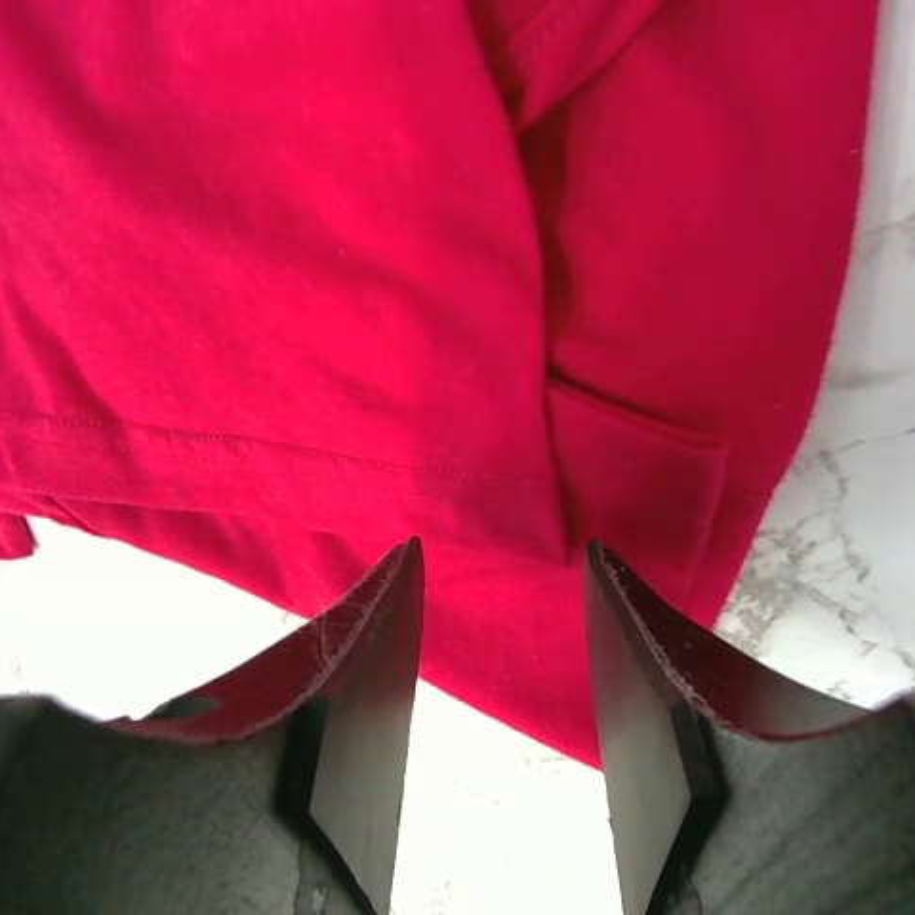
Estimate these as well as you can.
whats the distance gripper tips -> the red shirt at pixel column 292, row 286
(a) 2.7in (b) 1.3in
(a) 2.7in
